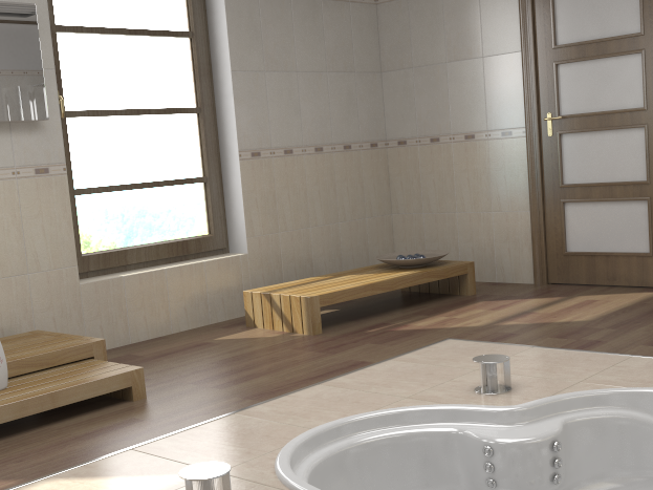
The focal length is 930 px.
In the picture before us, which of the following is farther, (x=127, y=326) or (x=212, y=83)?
(x=212, y=83)

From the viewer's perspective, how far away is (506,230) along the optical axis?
6477 millimetres

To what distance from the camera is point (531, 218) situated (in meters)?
6.31

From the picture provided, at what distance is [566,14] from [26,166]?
3.48 meters

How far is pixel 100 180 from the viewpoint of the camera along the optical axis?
5469 mm

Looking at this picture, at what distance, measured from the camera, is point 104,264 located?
5.46m

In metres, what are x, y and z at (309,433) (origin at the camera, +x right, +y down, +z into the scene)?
(-0.06, 0.67, 3.30)

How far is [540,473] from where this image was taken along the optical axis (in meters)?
3.28

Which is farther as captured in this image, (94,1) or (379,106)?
(379,106)

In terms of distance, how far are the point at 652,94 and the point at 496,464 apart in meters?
3.23

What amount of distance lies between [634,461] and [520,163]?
3.16 metres

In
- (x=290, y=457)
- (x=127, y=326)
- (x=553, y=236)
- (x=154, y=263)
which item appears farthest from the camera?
(x=553, y=236)

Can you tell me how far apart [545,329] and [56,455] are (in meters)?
2.61

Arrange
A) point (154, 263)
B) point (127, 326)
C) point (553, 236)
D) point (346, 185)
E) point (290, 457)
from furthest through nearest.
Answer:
point (346, 185)
point (553, 236)
point (154, 263)
point (127, 326)
point (290, 457)

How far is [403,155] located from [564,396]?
372 centimetres

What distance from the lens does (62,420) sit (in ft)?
12.6

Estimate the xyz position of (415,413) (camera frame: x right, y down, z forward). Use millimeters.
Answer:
(338, 641, 3516)

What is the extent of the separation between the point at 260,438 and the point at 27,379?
126 centimetres

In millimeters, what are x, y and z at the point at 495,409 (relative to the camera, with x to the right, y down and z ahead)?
(625, 610, 3430)

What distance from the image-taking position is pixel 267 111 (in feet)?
20.3

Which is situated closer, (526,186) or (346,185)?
(526,186)

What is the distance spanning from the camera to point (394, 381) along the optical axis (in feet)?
13.2

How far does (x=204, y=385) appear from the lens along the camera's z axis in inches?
167
